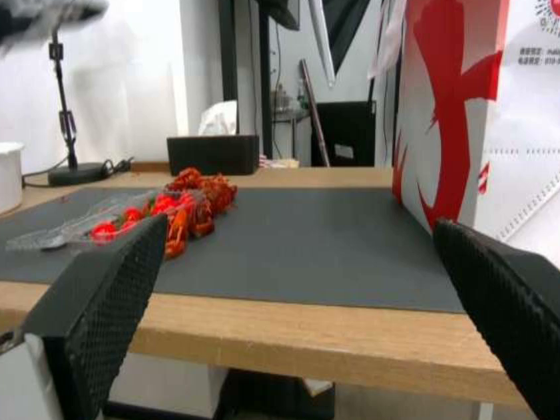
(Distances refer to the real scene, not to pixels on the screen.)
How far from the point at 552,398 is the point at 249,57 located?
50.86 inches

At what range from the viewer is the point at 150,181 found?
32.37 inches

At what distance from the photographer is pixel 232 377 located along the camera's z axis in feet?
4.464

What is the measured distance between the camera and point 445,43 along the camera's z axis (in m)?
0.351

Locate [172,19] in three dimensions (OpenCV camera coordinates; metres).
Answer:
(-0.307, -0.407, 0.909)

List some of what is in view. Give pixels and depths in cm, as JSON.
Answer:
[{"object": "tray", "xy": [104, 225], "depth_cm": 43.3}]

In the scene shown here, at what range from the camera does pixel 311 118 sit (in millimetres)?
2795

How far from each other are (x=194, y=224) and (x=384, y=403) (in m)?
1.139

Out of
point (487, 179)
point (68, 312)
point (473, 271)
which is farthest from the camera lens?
point (487, 179)

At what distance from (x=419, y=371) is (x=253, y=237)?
0.270 m

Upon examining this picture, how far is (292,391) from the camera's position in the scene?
129.4 cm

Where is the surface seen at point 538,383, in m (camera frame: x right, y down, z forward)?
(0.060, 0.030, 0.077)

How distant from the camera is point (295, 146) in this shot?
6.540ft

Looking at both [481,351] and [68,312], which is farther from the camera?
[481,351]

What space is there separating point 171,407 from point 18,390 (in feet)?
4.394

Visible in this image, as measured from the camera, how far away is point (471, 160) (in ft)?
1.035

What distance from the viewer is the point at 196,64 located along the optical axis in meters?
0.996
